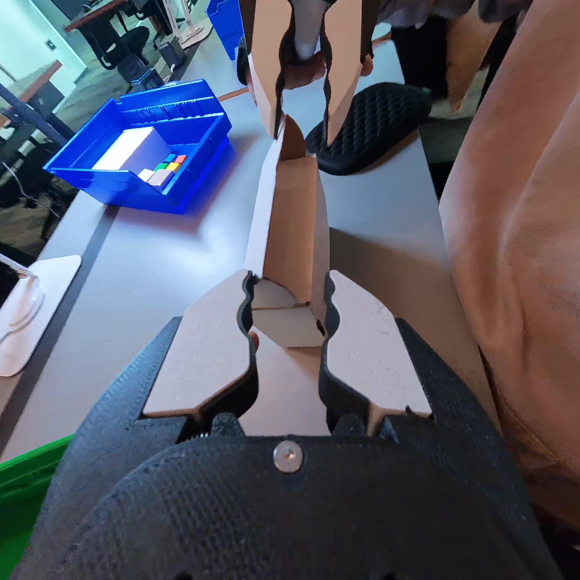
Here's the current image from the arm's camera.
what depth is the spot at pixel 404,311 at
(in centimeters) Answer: Approx. 24.0cm
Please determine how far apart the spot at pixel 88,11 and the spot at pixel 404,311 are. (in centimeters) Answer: Approx. 380.1cm
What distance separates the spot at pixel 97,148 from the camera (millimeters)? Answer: Approx. 518mm
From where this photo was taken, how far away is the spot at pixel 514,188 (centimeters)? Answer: Approx. 20.5cm
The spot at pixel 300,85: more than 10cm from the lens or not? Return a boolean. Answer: True
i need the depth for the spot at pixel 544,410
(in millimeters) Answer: Approx. 178mm
